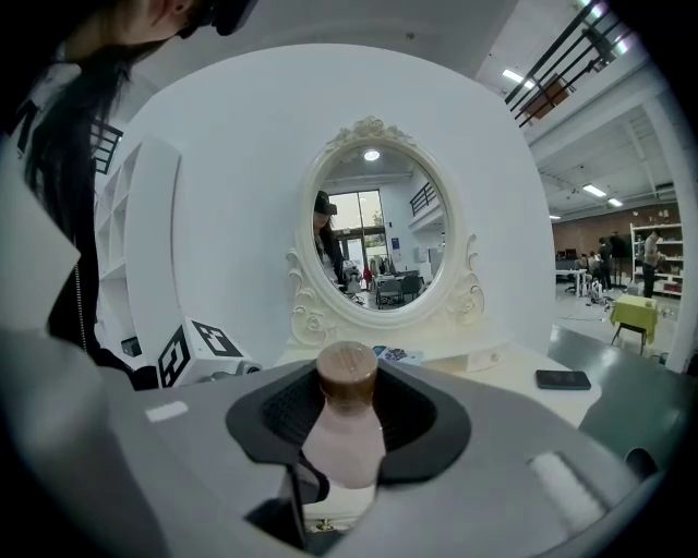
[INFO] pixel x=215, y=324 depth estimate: 578 millimetres.
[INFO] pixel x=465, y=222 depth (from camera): 457 millimetres.
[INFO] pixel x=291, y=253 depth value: 477 millimetres.
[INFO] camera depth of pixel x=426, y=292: 508 millimetres.
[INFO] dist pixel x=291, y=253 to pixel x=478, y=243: 603 millimetres.
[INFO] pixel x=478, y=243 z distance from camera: 464 millimetres.
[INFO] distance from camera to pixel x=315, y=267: 489 millimetres.
